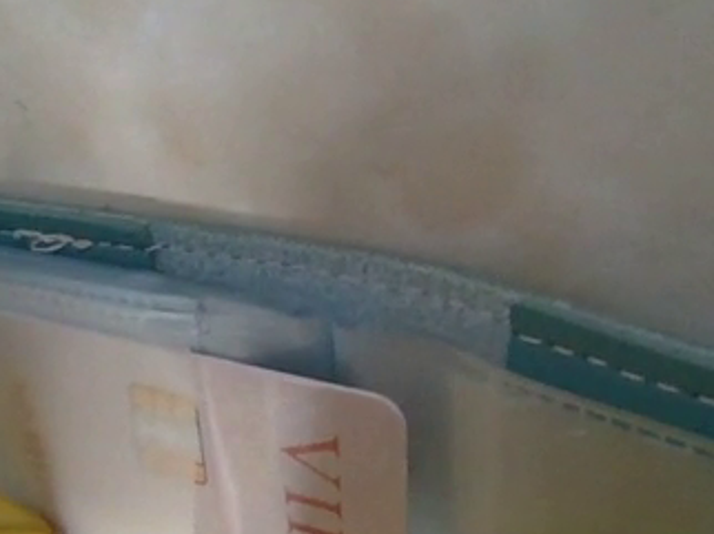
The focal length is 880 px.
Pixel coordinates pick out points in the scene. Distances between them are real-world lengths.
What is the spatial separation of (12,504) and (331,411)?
53 millimetres

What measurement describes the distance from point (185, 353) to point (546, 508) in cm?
4.1

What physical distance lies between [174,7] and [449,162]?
31 mm

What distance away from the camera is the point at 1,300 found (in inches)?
4.11

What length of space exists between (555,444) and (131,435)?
0.161ft

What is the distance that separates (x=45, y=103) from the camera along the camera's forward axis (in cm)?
9.7

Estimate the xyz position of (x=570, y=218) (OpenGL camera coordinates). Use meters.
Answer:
(0.018, 0.004, -0.074)

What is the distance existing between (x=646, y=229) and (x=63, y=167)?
64 millimetres

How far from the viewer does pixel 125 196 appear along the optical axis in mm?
97

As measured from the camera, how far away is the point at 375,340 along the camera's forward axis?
0.278 ft

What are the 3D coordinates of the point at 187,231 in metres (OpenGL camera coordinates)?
(-0.018, 0.004, -0.093)

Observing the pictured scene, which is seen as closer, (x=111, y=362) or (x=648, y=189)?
(x=648, y=189)

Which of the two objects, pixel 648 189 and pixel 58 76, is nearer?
pixel 648 189

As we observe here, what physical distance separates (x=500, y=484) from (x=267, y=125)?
4.1cm

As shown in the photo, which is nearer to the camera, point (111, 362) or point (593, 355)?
point (593, 355)

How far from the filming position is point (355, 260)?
8.4 centimetres

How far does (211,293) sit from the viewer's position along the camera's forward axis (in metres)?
0.091

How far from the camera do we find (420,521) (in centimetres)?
8.9

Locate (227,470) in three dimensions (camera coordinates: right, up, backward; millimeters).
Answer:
(-14, -23, -95)

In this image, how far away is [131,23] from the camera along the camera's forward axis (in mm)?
87

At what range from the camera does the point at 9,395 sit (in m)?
0.110
